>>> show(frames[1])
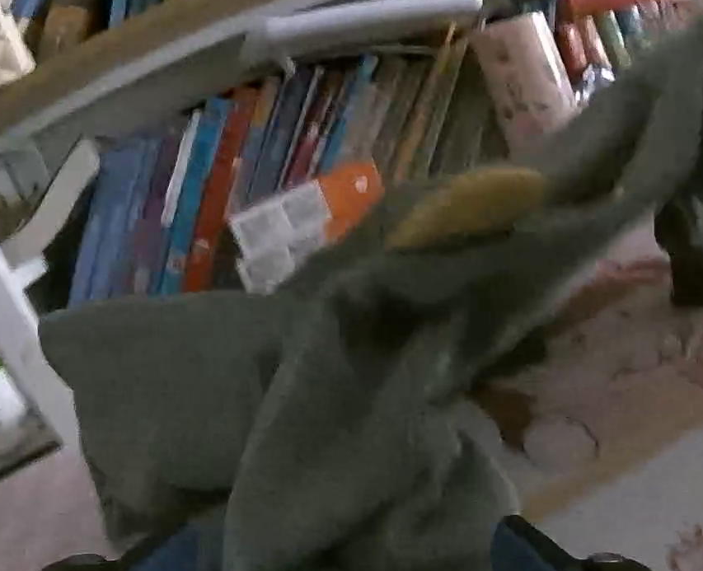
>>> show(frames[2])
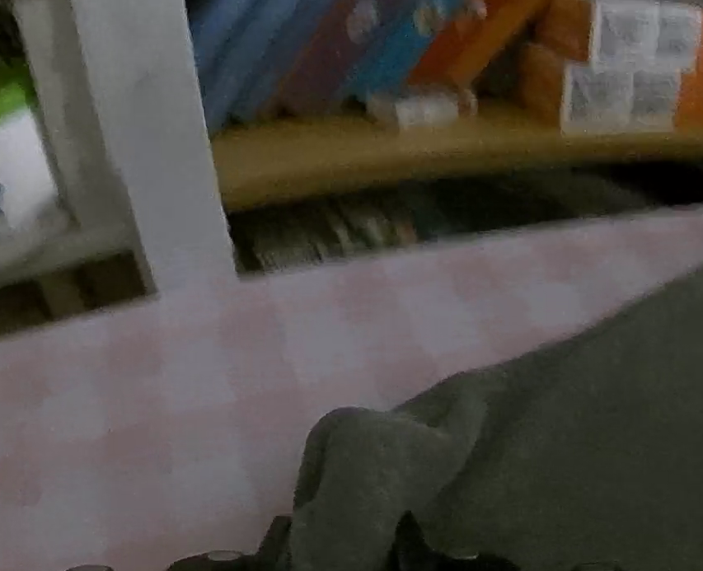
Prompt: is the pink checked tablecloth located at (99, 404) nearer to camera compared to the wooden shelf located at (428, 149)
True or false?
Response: True.

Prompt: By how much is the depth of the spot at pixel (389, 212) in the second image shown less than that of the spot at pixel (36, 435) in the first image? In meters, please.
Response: 0.238 m.

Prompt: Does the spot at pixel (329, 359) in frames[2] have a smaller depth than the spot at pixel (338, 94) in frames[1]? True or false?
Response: True.

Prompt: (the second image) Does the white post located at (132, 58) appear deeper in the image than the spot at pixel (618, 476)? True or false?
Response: True.

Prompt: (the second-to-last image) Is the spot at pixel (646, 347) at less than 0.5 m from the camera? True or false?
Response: True.

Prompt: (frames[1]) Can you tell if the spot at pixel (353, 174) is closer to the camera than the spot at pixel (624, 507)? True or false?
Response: False.

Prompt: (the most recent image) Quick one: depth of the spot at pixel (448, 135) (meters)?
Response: 0.328 m.

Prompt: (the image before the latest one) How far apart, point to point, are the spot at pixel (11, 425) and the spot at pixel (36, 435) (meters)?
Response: 0.030 m.

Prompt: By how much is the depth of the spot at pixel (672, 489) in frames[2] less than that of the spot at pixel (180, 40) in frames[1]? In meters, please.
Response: 0.434 m.

